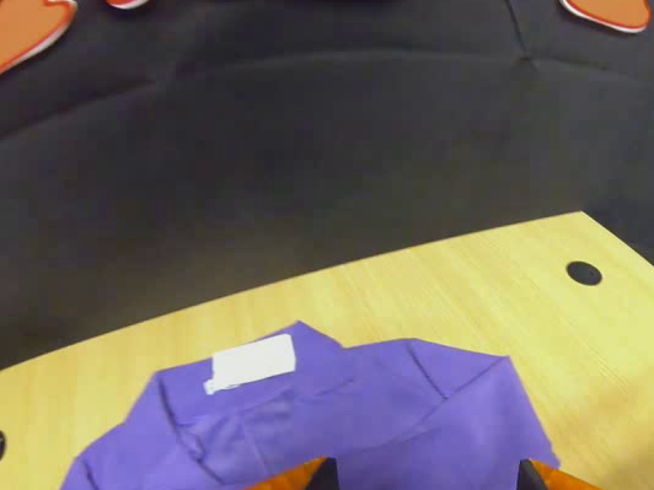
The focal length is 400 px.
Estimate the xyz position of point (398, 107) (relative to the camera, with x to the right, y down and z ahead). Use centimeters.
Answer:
(5.9, -14.9, 34.7)

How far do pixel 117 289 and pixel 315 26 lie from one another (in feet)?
1.231

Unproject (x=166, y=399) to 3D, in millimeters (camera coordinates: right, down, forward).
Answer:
(-190, 179, 383)

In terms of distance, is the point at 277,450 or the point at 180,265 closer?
the point at 277,450

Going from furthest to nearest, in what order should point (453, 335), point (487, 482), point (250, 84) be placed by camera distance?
point (453, 335) > point (250, 84) > point (487, 482)

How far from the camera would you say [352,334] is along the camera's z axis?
449mm

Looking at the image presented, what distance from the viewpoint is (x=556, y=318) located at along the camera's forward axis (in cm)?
41.6

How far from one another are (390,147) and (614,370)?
37.2cm

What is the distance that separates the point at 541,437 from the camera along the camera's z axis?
0.274 meters

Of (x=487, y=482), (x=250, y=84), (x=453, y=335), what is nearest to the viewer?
(x=487, y=482)

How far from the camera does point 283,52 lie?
297 mm

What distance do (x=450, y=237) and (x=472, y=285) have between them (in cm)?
10.7

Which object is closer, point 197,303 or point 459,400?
point 459,400

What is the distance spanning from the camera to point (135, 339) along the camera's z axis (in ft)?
1.577

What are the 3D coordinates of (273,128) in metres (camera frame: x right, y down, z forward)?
(-0.053, -0.121, 0.346)

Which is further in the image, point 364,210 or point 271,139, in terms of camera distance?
point 364,210

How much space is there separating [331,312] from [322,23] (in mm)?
363

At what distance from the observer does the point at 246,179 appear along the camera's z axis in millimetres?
374

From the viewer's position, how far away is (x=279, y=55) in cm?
30.0

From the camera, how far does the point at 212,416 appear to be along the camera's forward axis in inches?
14.17

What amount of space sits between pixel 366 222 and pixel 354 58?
0.232 meters

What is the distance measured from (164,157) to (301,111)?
13.1 centimetres

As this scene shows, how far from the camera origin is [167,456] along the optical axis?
1.036 feet
